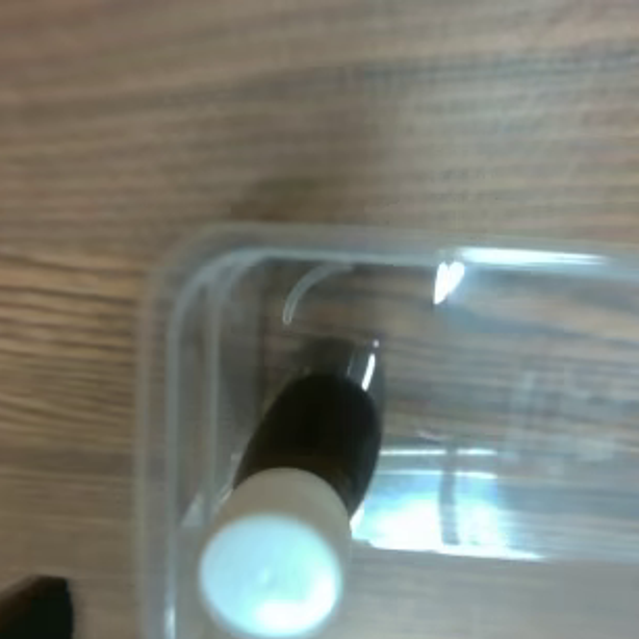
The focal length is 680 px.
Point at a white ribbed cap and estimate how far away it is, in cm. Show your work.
Location: (277, 542)
Opposite edges: (205, 545), (344, 568)
Size in the image = √((344 − 205)² + (568 − 545)²) = 141 px
True size ≈ 2.7 cm
Distance from the camera = focal length × true size / size in the image = 680 × 2.7 / 141 = 13.0 cm
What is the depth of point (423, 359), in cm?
23.9
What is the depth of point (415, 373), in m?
0.241
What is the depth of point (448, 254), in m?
0.230
